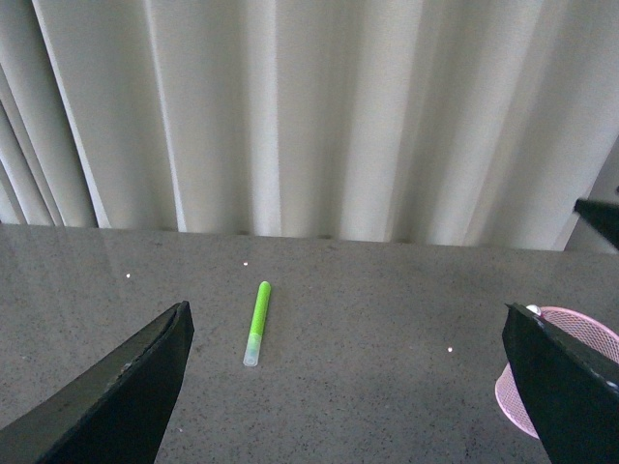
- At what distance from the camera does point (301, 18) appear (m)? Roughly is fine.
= 0.48
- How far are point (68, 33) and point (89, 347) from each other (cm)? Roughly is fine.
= 39
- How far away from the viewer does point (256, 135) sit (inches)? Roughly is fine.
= 23
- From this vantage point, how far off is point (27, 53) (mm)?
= 506
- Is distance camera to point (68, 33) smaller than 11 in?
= no
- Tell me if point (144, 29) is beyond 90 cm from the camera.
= no
